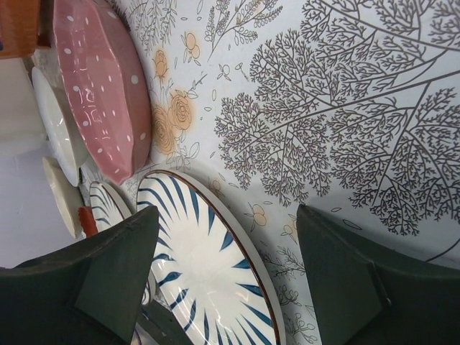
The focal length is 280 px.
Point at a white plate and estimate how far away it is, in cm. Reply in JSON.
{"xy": [67, 195], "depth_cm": 61.4}
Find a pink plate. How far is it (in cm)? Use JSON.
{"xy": [103, 75], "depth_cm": 28.1}
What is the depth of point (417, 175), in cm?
10.3
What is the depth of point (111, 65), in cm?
25.4
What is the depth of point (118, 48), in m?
0.217
